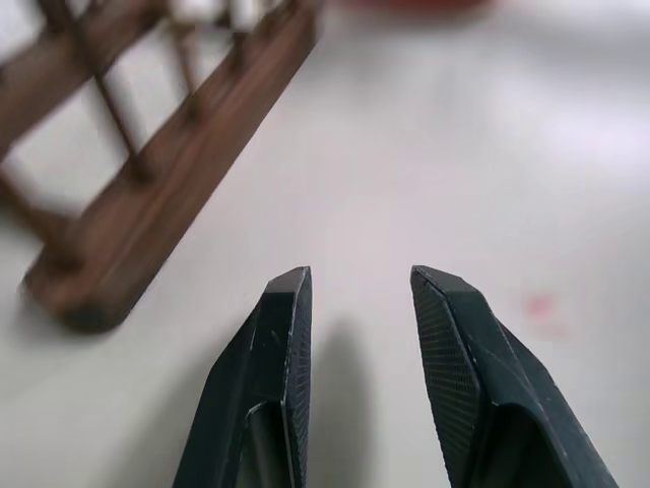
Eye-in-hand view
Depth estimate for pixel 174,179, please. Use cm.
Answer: 14.3
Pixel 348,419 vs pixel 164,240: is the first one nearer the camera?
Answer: yes
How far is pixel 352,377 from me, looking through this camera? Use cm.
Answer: 10.7
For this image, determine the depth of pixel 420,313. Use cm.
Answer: 9.0
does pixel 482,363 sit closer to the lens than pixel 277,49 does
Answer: yes
